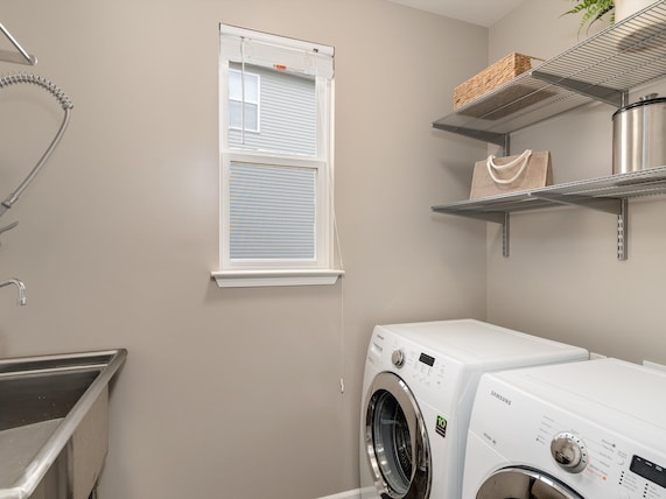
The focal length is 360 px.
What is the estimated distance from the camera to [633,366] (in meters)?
1.22

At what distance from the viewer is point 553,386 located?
38.9 inches

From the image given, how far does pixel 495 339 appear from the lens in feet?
5.02

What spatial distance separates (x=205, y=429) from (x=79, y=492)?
633 millimetres

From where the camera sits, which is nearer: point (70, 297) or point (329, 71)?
point (70, 297)

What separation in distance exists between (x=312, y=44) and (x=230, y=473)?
2.08 m

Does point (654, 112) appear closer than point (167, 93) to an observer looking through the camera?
Yes

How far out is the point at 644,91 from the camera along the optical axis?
140 centimetres

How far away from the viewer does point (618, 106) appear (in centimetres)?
148

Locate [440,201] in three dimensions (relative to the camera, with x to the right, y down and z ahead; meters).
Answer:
(0.61, -0.28, 2.05)

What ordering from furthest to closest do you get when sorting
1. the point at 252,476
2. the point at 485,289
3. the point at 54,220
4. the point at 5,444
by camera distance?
the point at 485,289, the point at 252,476, the point at 54,220, the point at 5,444

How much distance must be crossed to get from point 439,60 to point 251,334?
1806 millimetres

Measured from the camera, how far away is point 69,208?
1395 millimetres

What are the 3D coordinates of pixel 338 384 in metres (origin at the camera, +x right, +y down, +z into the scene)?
(0.03, 0.69, 1.82)

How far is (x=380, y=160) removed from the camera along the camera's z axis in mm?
1902

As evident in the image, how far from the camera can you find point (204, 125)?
5.18 ft

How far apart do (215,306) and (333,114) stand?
1093 millimetres

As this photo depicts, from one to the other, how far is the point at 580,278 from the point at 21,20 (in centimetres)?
252

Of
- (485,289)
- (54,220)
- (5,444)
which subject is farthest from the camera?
(485,289)

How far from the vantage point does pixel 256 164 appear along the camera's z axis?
5.69ft

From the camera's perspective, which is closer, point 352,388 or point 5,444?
point 5,444

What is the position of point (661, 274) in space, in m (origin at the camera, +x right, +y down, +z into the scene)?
(1.21, 0.09, 1.33)

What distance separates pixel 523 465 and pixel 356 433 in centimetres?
109
